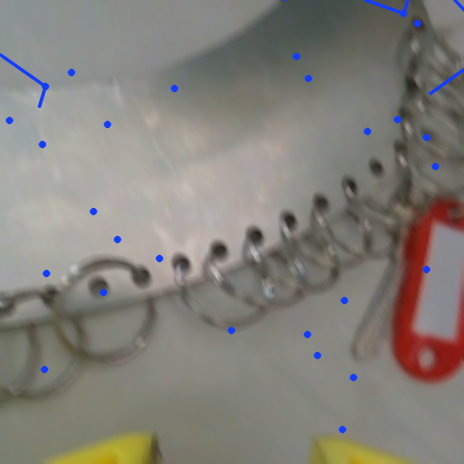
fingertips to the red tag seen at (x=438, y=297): 79 mm.
